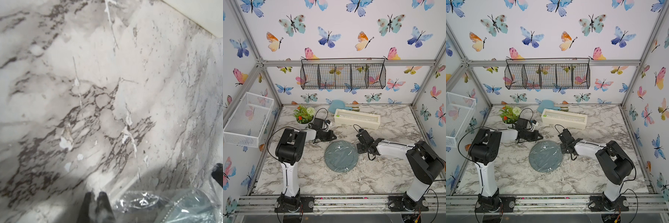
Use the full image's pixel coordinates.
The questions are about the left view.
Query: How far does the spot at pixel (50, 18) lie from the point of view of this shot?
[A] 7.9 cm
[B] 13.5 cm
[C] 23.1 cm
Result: A
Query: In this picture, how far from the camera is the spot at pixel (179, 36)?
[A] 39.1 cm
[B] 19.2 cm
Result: B
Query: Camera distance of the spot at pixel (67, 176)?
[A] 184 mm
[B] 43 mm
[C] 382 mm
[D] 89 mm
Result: D
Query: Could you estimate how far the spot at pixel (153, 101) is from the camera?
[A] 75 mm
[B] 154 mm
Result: B
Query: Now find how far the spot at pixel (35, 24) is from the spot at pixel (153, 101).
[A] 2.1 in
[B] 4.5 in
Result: B
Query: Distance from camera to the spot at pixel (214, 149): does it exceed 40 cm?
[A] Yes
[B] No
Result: B
